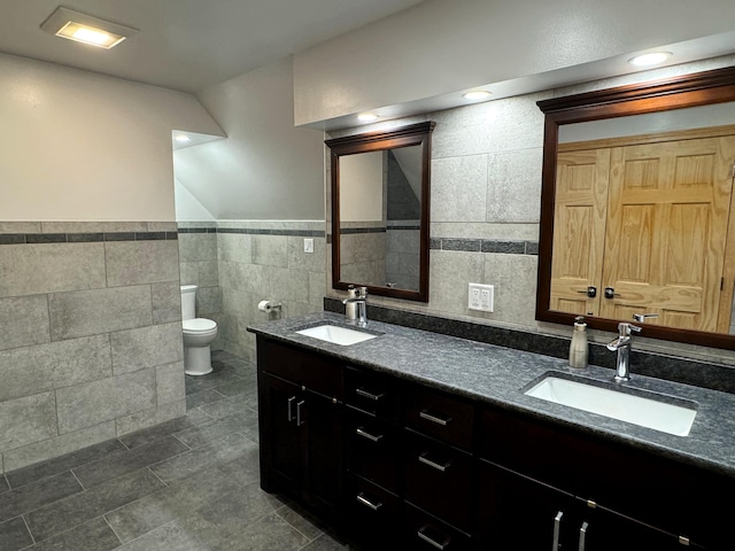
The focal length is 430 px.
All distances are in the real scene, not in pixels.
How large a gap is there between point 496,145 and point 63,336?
2.70m

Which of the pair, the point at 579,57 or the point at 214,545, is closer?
the point at 579,57

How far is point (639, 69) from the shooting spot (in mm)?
1488

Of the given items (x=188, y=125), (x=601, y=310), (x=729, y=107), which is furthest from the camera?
(x=188, y=125)

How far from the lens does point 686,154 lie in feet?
4.81

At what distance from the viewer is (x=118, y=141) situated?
2.79 meters

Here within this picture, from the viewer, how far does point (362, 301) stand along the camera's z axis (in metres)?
2.39

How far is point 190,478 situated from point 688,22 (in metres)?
2.93

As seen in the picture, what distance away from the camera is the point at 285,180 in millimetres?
3303

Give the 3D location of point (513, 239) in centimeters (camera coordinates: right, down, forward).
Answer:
(64, -16, 189)

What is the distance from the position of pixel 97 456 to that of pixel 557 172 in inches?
119

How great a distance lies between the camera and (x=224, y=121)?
323 cm

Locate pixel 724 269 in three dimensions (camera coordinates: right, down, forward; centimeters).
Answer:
(117, -2, 143)

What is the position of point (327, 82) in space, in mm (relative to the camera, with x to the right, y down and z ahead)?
(-204, -994, 2232)

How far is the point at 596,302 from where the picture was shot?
5.53 feet

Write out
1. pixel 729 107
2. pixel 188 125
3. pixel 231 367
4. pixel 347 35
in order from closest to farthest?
pixel 729 107, pixel 347 35, pixel 188 125, pixel 231 367

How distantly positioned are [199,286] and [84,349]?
171 cm

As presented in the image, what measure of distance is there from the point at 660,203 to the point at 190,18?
2062mm

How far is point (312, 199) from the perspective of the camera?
3.28 m

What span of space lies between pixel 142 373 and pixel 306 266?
141 cm

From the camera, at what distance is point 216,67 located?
255 centimetres

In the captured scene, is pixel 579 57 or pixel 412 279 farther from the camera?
pixel 412 279

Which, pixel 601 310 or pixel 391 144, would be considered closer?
pixel 601 310
